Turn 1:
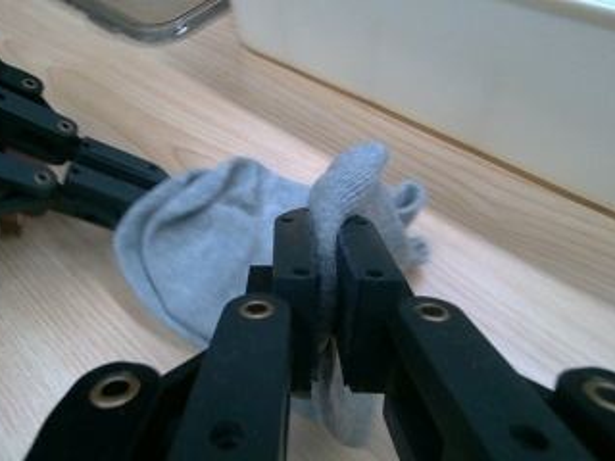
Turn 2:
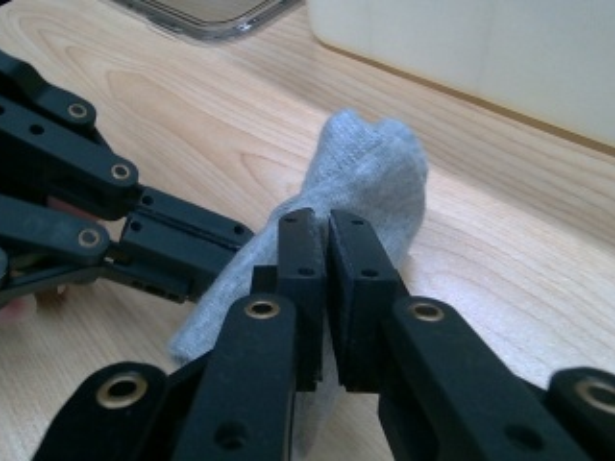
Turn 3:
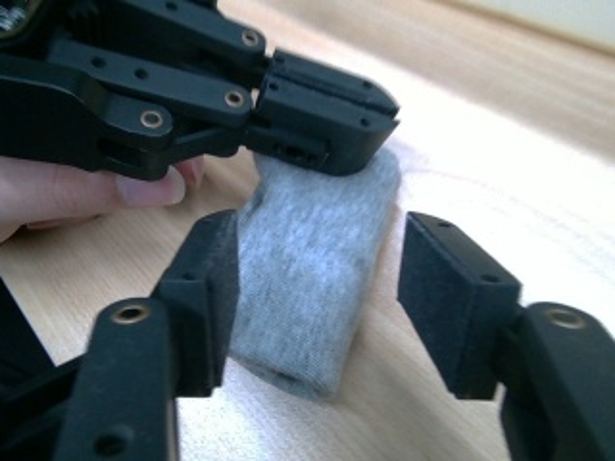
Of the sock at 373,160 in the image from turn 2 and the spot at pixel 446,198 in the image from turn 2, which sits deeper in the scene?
The spot at pixel 446,198 in the image from turn 2
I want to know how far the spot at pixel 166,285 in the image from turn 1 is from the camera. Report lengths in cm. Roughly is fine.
15 centimeters
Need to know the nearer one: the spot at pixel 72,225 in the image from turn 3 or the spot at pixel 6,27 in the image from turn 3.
The spot at pixel 6,27 in the image from turn 3
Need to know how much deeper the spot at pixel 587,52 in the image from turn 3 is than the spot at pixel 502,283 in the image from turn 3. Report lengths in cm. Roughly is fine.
10 centimeters
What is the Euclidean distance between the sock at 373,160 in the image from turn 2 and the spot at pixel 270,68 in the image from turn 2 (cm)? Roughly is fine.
16 centimeters
